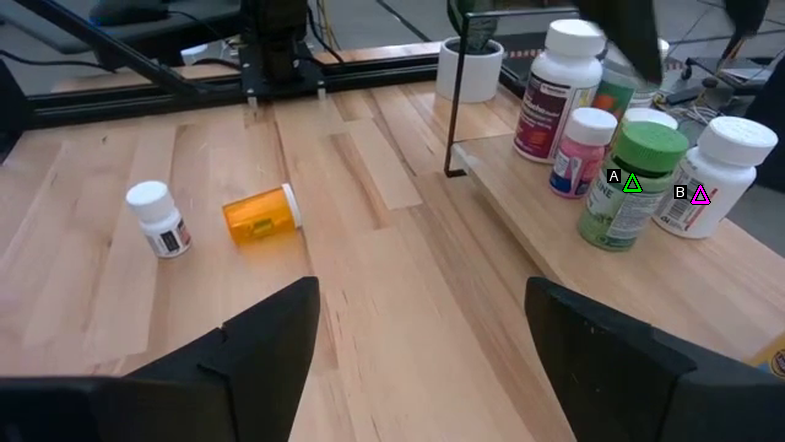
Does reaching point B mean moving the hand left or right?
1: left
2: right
2

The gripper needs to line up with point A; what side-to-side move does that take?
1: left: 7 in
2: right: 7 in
2

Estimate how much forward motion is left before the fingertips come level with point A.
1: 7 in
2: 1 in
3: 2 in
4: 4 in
1

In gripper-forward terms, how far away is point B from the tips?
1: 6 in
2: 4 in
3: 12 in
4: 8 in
4

